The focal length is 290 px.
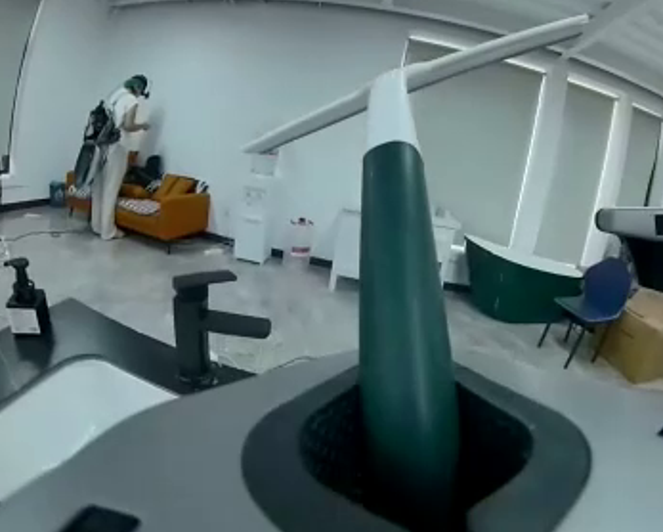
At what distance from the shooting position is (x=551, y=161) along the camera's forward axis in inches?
98.13

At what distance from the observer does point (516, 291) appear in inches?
89.36

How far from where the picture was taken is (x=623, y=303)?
5.034 ft

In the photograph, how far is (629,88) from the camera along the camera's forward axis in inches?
73.05

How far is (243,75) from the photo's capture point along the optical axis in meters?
2.924

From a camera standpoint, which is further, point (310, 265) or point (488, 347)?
point (310, 265)

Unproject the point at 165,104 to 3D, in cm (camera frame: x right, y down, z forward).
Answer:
(-219.6, -186.0, 321.8)

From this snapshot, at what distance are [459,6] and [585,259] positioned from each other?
343.1 cm

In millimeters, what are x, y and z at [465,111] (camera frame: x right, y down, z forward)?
(1399, -1663, 2586)

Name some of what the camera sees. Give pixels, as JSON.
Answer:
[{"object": "squeegee handle", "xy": [404, 268]}]

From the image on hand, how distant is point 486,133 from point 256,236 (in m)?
2.738

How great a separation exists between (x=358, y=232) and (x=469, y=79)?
210.6 cm

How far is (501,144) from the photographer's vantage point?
8.572ft

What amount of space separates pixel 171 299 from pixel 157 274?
456 millimetres

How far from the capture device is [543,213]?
2736 millimetres

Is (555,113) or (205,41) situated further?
(205,41)

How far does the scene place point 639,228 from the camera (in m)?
0.171

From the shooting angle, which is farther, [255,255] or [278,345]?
[255,255]
